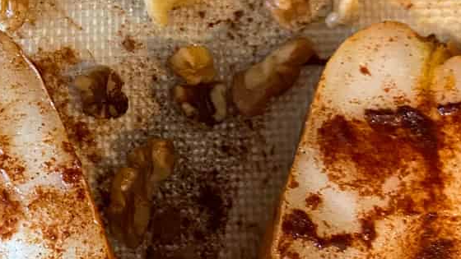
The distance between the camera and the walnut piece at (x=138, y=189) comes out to 26.2 cm.
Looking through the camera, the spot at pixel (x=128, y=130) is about 26.7 cm away.
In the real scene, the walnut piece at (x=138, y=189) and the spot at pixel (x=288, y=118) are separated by 3.3 cm, point to point.
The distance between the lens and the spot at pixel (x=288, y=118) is 26.7 cm.
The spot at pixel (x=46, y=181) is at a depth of 23.5 cm.
